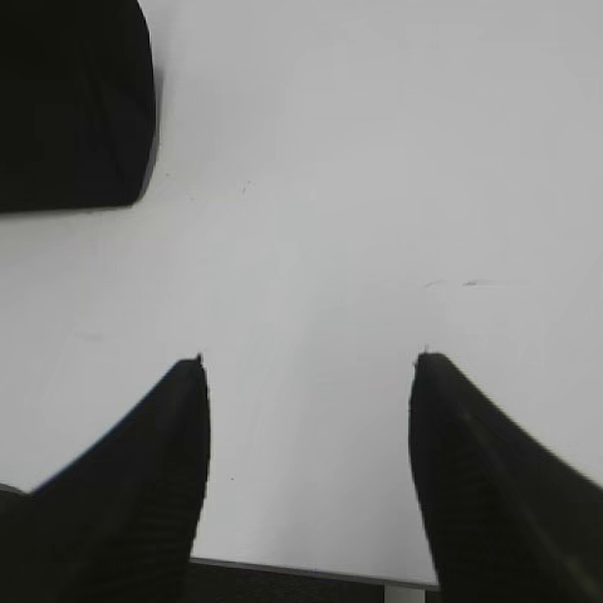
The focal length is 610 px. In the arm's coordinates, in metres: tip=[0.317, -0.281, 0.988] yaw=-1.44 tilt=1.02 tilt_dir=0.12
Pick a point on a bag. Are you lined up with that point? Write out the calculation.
Bag: at (35, 118)
Spot straight below the gripper: (297, 588)
Gap right in the picture ≈ -0.155 m
Gap up in the picture ≈ 0.240 m
Picture right, in the arm's axes = (cos(yaw), sin(yaw)) = (cos(-1.44), sin(-1.44)) = (0.130, -0.991)
Picture up, in the arm's axes = (-sin(yaw), cos(yaw)) = (0.991, 0.130)
Move = gap right × picture right + gap up × picture up = -0.155 × (0.130, -0.991) + 0.240 × (0.991, 0.130) = (0.218, 0.185) m
New position = tip + move = (0.317, -0.281) + (0.218, 0.185) = (0.535, -0.096) m
Length of the move = √(0.218² + 0.185²) = 0.286 m
Lined up (within 0.02 m)? 0.286 ≥ 0.02, so no
